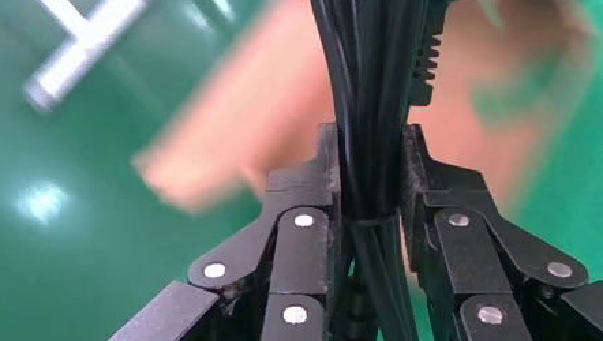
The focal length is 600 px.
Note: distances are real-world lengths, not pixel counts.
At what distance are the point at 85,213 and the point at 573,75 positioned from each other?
44.5cm

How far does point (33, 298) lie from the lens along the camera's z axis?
0.541m

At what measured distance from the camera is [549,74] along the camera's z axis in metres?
0.472

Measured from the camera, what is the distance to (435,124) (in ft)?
1.586

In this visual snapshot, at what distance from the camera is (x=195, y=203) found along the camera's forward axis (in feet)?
1.728

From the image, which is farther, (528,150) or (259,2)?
(259,2)

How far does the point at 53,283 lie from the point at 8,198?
11.2 centimetres

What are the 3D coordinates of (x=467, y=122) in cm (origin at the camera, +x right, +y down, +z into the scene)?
(13.6, -4.0, 47.6)

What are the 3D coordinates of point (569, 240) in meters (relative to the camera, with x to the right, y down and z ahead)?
(0.193, 0.050, 0.417)

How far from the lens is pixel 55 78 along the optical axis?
64.2 cm

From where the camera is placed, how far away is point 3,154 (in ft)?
2.039

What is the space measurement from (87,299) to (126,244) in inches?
2.14

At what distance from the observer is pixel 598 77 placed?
45.8 centimetres

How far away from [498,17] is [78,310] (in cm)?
44.2

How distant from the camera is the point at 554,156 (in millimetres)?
445

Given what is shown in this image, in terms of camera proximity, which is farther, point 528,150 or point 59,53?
point 59,53

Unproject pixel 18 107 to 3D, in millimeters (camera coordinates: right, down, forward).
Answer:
(-298, -68, 641)

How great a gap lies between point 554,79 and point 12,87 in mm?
550

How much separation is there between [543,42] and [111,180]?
407 millimetres

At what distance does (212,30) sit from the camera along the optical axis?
60.3 centimetres
